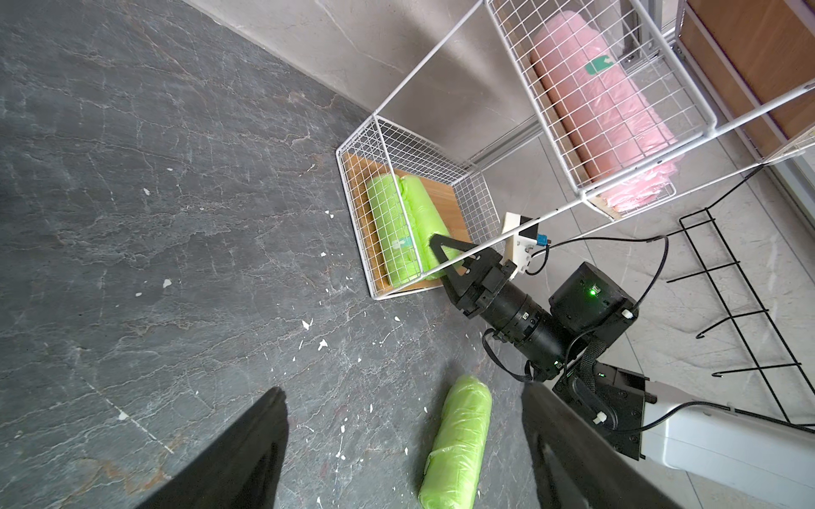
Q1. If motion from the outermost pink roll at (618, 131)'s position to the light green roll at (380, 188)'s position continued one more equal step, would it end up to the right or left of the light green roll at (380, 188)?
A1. left

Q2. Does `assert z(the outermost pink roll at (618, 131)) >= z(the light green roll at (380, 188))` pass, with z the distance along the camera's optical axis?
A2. no

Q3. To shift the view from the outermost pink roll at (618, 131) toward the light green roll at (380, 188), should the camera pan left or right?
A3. left

